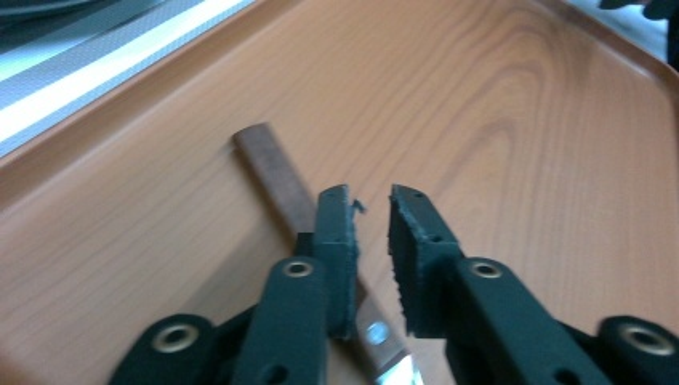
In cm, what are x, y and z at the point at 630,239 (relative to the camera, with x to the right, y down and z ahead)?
(15.3, 2.5, 18.1)

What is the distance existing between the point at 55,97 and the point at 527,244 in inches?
8.20

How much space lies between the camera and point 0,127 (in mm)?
123

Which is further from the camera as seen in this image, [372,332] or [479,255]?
[479,255]

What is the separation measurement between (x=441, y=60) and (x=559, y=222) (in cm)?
11.4

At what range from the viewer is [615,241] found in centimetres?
17.7

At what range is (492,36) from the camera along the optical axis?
24.3cm

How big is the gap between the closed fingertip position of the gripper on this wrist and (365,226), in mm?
28

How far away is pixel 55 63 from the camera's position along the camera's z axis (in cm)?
14.1

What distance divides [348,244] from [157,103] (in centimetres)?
11.0

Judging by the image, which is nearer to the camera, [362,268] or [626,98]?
[362,268]

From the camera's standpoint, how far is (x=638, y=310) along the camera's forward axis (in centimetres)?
15.9

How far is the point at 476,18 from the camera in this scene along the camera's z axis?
24.8 cm

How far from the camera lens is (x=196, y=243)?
0.393ft

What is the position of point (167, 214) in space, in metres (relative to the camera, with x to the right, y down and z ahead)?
(-0.061, 0.007, 0.122)

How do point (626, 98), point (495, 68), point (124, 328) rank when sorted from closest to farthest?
1. point (124, 328)
2. point (495, 68)
3. point (626, 98)

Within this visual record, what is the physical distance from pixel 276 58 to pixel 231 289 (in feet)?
0.375

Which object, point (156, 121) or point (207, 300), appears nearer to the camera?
point (207, 300)

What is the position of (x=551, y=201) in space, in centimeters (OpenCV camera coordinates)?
(11.0, 0.4, 17.9)

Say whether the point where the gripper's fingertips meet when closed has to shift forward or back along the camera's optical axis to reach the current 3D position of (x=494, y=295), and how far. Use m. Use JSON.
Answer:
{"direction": "back", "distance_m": 0.052}

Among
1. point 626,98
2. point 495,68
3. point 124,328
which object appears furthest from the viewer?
point 626,98

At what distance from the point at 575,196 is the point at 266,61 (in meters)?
0.176

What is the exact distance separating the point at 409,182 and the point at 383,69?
2.82 inches

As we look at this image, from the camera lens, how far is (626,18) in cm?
33.0

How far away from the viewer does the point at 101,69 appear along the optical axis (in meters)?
0.146

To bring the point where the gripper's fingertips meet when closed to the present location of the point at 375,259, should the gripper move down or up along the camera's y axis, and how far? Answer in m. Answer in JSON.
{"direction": "down", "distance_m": 0.018}

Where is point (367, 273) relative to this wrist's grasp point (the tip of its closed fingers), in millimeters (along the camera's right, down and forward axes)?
(1, 23, 18)
